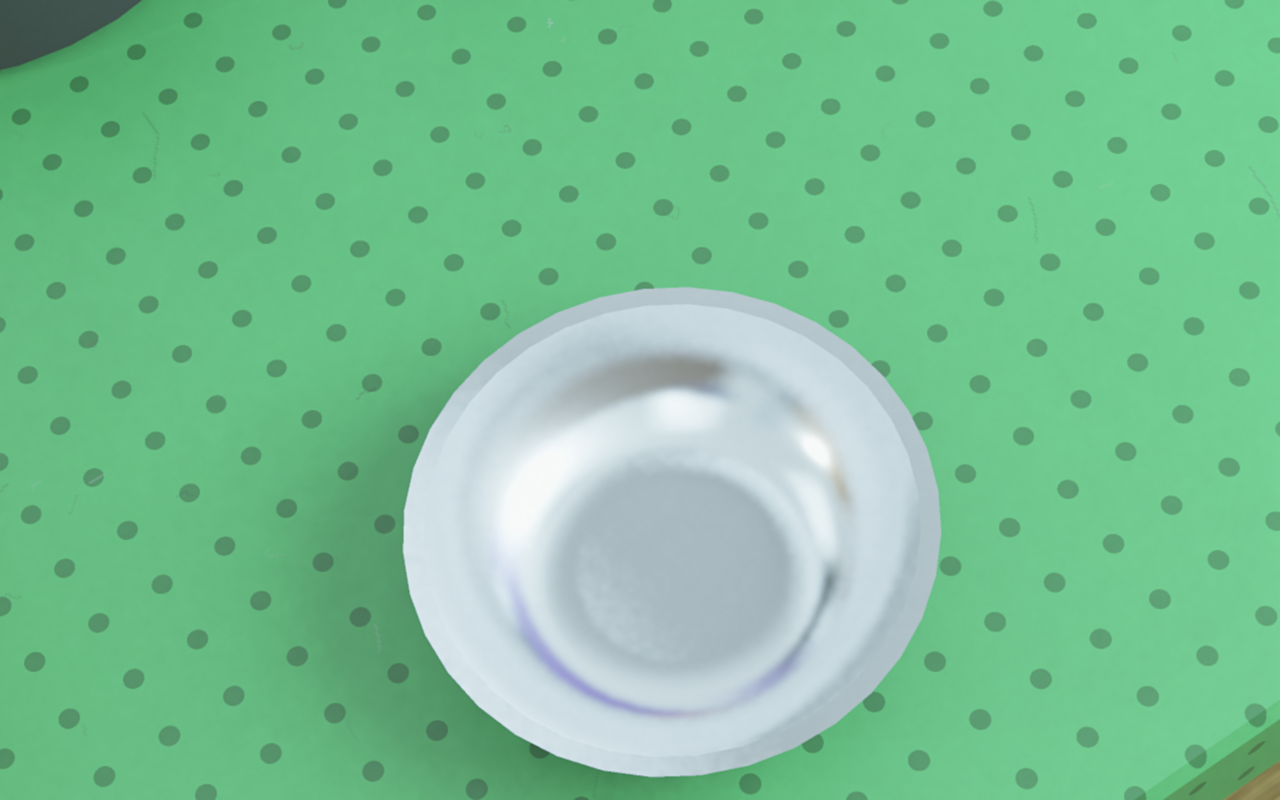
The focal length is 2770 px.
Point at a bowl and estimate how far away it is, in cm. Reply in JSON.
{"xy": [672, 532], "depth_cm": 43.1}
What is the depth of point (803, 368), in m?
0.43
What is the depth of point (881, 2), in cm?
47.9
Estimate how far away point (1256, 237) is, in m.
0.45
